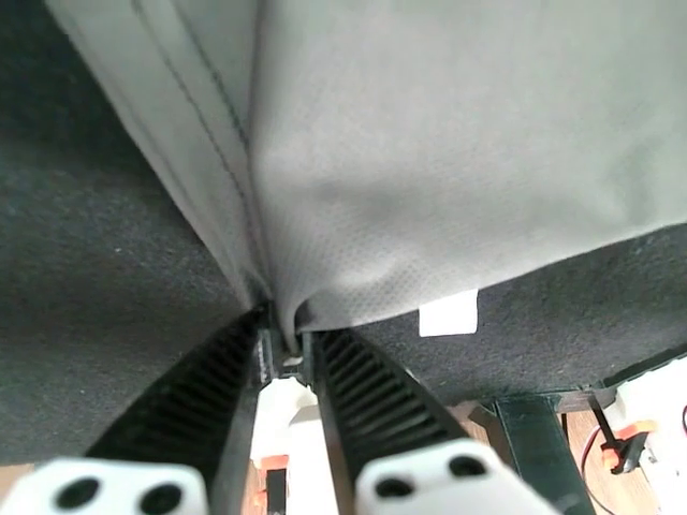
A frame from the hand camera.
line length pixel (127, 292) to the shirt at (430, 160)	97 millimetres
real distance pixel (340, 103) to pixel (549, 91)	51 millimetres
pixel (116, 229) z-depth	131 millimetres
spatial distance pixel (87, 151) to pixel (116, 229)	24 millimetres
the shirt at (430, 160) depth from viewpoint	119 millimetres
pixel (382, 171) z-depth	117 millimetres
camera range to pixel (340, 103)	107 millimetres
